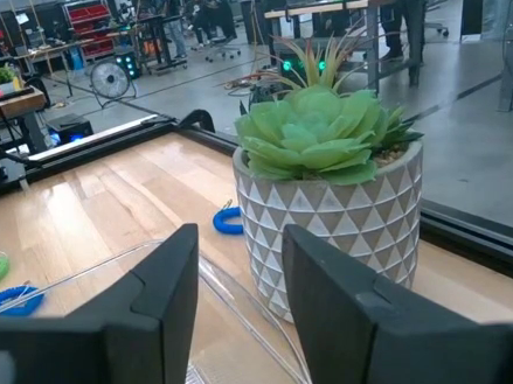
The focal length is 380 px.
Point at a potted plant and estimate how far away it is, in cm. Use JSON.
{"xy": [327, 158], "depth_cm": 21.1}
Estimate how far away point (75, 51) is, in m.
4.141
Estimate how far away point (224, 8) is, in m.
4.352
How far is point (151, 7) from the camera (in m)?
4.289
